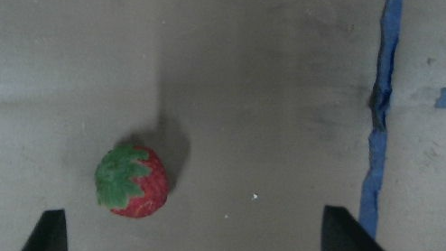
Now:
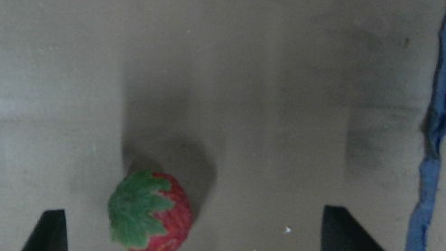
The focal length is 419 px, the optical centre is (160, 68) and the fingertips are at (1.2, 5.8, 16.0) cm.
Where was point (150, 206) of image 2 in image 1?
[130, 172]
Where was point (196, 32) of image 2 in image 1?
[169, 23]
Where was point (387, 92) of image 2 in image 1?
[338, 73]
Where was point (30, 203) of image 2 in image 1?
[27, 176]
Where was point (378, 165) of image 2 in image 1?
[333, 137]
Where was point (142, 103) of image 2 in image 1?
[124, 85]
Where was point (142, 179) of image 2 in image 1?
[124, 150]
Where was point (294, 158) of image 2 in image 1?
[259, 132]
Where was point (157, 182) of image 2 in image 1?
[137, 153]
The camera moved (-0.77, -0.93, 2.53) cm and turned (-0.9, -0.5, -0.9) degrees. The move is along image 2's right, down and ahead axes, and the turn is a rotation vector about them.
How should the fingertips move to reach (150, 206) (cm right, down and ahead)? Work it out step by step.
In image 1: (130, 172)
Lens distortion: small
Without the rotation = (130, 172) rotated by (0.9, 0.5, 0.9) degrees = (132, 165)
Shift in y = 165 - 206 = -41 px
Pixels from centre = 165 - 68 = 97 px
Depth = (focal length * move down - pixels from centre * move ahead) / shift = (419 * (-0.93) - 97 * 2.53) / (-41) = (-389.67 - 245.41) / (-41) = -635.08 / (-41) = 15.5 cm
Right of the camera = (x - centre x) * depth / focal length = (150 - 160) * 15.5 / 419 = -0.4 cm
Down from the camera = (y - centre y) * depth / focal length = (206 - 68) * 15.5 / 419 = 5.1 cm
From the fingertips = (right, down, depth) - fingertips = (-0.4, 5.1, 15.5) - (1.2, 5.8, 16.0) = (-1.6, -0.7, -0.5) cm
Would the fingertips close on that exact spot? yes
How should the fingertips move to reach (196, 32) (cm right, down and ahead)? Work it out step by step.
In image 1: (169, 23)
Lens distortion: small
Without the rotation = (169, 23) rotated by (0.9, 0.5, 0.9) degrees = (173, 16)
Shift in x = 173 - 196 = -23 px
Pixels from centre = 173 - 160 = 13 px
Depth = (focal length * move right - pixels from centre * move ahead) / shift = (419 * (-0.77) - 13 * 2.53) / (-23) = (-322.63 - 32.89) / (-23) = -355.52 / (-23) = 15.5 cm
Right of the camera = (x - centre x) * depth / focal length = (196 - 160) * 15.5 / 419 = 1.3 cm
Down from the camera = (y - centre y) * depth / focal length = (32 - 68) * 15.5 / 419 = -1.3 cm
From the fingertips = (right, down, depth) - fingertips = (1.3, -1.3, 15.5) - (1.2, 5.8, 16.0) = (0.1, -7.1, -0.5) cm
Would the fingertips close on that exact spot? no
